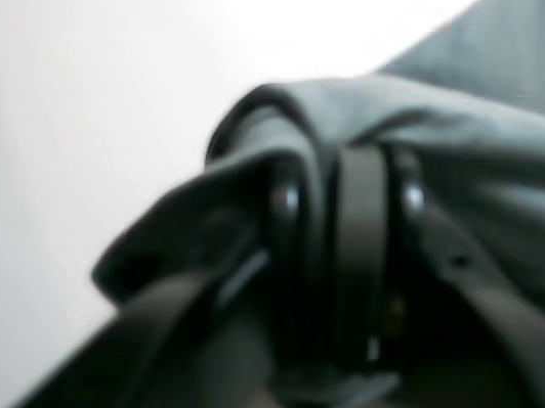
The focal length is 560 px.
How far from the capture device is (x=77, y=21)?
0.278 m

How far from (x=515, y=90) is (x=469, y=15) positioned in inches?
1.75

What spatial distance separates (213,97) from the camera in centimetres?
26.3

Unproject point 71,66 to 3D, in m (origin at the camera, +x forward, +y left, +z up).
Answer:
(0.274, 0.094, 0.065)

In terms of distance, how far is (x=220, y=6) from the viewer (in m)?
0.271

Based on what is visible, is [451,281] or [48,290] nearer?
[451,281]

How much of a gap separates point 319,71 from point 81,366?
212 millimetres

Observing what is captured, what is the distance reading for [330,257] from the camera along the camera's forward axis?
0.327 feet

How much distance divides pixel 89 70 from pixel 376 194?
8.29 inches

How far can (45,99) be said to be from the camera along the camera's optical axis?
27.3cm

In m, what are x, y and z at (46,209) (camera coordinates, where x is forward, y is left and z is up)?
(0.265, 0.101, -0.002)

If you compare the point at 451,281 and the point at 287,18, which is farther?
the point at 287,18

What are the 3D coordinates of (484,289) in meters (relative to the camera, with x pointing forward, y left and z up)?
(0.077, -0.030, -0.012)

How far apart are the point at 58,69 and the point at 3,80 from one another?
0.027 m

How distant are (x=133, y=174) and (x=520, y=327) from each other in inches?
8.56

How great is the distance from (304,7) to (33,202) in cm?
15.5

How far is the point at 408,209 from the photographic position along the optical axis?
0.097 metres

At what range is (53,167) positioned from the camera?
0.268 m

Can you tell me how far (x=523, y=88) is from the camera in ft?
0.750

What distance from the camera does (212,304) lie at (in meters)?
0.080
